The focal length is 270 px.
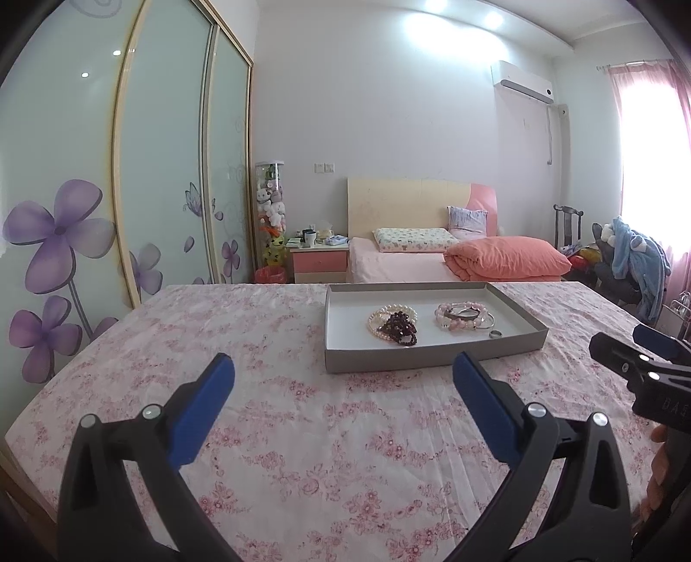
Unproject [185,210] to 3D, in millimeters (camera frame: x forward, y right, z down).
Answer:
(1208, -859, -382)

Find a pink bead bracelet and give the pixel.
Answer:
[454,317]

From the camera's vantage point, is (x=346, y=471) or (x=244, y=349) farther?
(x=244, y=349)

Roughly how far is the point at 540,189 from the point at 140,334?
11.250 feet

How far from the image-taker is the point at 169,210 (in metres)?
1.065

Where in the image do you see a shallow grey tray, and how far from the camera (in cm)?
(432, 361), 29.8 cm

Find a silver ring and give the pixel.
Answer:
[495, 334]

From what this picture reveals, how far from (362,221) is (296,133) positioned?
1.002 metres

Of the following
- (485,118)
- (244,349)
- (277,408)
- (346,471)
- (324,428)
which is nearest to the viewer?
(346,471)

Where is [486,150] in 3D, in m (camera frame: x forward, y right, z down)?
(2.150, 1.424, -1.314)

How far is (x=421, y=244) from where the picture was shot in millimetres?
1916

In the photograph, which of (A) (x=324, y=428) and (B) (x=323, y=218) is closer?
(A) (x=324, y=428)

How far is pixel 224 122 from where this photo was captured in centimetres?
151.0

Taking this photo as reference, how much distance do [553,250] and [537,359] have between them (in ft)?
4.449

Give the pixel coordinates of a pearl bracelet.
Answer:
(380,317)

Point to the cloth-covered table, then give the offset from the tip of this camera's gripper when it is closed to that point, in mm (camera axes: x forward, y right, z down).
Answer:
(302,453), offset (63, -37, 114)

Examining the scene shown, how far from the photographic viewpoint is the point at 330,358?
29.1cm

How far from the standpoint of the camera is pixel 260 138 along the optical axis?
2063 mm

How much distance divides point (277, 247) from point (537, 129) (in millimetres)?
3113

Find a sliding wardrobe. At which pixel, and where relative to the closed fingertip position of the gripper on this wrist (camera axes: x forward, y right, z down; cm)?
(164,172), offset (84.4, -86.2, -55.6)

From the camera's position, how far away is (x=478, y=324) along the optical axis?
371 millimetres

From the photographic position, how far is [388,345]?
35.1cm

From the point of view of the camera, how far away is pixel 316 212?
2.326 m
